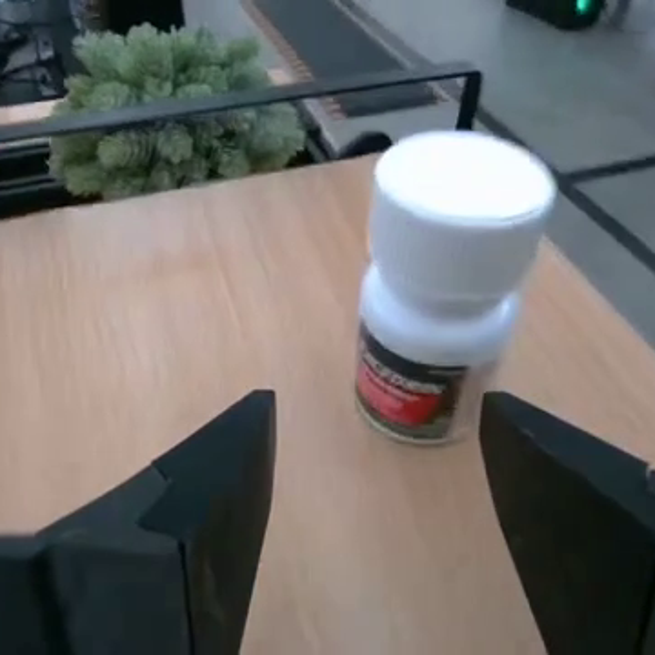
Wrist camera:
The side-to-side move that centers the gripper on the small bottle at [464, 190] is 1.4 centimeters to the right.
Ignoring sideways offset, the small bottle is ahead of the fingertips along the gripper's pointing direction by 0.7 centimeters.
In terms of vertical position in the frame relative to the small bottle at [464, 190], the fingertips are further down.
